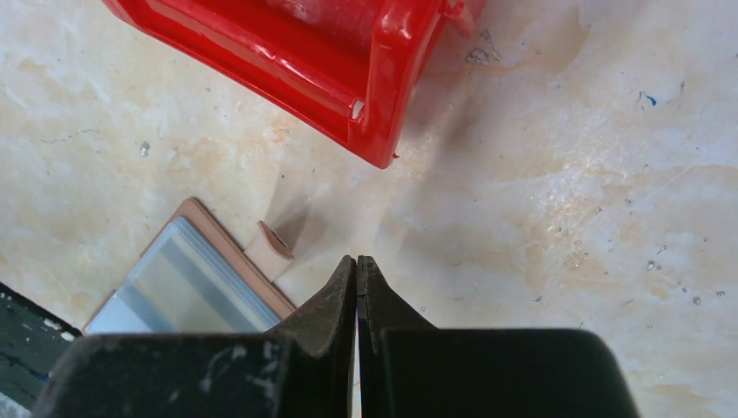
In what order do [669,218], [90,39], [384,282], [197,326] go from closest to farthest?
1. [384,282]
2. [669,218]
3. [90,39]
4. [197,326]

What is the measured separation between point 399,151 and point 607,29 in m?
0.082

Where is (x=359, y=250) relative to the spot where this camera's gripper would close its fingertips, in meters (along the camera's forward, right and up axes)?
(0.028, 0.000, 0.002)

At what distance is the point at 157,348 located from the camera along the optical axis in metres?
0.033

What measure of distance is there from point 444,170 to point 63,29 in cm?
20.3

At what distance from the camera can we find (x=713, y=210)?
0.422 feet

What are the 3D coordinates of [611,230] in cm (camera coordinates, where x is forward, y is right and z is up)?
(14.1, 9.1, -0.7)

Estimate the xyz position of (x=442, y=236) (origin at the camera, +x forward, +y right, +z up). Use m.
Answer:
(0.162, 0.032, -0.011)

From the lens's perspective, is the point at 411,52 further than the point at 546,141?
No

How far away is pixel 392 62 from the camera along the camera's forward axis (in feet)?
0.254

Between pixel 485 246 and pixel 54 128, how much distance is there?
243mm

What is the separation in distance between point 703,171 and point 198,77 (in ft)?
0.669

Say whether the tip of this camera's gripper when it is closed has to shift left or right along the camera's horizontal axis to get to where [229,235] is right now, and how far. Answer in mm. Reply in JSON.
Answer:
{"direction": "left", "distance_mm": 70}

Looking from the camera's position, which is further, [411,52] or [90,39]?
[90,39]

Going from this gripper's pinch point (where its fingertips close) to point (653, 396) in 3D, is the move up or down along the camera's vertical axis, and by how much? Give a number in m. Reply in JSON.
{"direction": "down", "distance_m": 0.058}

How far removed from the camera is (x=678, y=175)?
0.421 feet

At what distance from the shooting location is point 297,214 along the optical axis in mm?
181

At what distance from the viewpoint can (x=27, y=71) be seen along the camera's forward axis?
205 mm

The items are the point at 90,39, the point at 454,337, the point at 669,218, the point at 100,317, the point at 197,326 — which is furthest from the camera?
the point at 100,317

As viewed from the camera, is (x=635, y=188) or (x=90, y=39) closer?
(x=635, y=188)

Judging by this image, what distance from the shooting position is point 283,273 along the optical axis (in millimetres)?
196

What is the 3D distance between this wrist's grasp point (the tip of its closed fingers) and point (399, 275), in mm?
33

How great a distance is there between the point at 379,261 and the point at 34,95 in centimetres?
21.5

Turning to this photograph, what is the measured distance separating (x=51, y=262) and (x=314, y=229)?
20.8 cm

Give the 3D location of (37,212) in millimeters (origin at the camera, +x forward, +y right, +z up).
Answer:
(242, -216, -1)

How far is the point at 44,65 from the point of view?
0.200m

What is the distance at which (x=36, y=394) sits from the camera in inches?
12.20
